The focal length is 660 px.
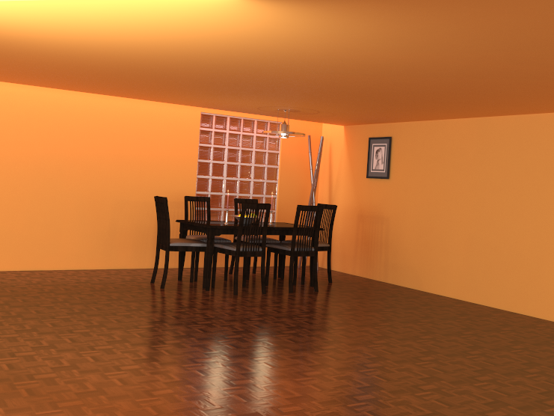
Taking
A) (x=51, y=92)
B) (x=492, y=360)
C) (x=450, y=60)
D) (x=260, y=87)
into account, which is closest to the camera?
(x=450, y=60)

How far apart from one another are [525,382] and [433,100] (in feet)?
7.94

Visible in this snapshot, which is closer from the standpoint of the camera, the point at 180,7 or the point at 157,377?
the point at 180,7

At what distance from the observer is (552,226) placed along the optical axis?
5.48 meters

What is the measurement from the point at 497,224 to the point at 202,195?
3151 mm

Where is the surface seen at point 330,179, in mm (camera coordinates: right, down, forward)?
(642, -349, 8006)

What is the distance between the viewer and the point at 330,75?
4337mm

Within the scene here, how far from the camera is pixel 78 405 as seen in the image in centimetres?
280

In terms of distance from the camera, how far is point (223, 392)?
3101 mm

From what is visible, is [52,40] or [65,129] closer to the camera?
[52,40]

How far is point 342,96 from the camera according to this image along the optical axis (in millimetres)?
5333

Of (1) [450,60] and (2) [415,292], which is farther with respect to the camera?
(2) [415,292]

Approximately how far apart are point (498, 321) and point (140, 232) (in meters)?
3.65

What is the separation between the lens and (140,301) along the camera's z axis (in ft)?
17.1

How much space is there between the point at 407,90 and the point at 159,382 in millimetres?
2777

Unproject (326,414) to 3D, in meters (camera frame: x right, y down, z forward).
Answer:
(0.21, 0.89, 2.89)

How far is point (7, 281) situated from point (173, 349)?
8.39ft

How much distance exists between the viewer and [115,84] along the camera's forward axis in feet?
17.8

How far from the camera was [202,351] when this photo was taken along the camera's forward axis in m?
3.81

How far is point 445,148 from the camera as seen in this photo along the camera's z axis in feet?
21.2

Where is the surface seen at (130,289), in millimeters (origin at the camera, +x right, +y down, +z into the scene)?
(-1255, 693, 5710)

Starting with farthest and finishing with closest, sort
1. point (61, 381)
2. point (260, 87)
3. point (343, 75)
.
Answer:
point (260, 87) → point (343, 75) → point (61, 381)

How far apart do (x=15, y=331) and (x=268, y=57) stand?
2.21 meters
